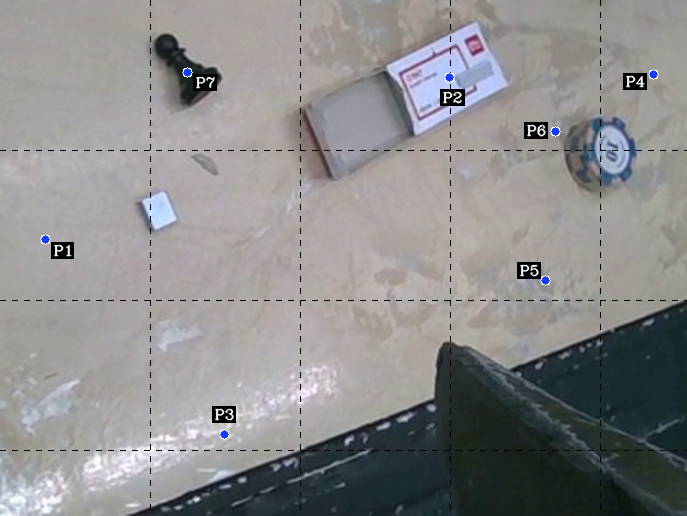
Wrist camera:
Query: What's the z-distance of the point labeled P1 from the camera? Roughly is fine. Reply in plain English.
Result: Roughly 13 inches from the viewpoint.
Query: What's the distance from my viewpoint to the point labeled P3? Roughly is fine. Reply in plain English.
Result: About 15 inches from the camera.
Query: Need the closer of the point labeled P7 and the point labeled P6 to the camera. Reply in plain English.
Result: The point labeled P7, it seems.
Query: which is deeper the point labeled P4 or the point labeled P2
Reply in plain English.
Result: My answer is the point labeled P4.
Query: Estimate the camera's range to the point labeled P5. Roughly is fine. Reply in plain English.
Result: 19 inches or so.
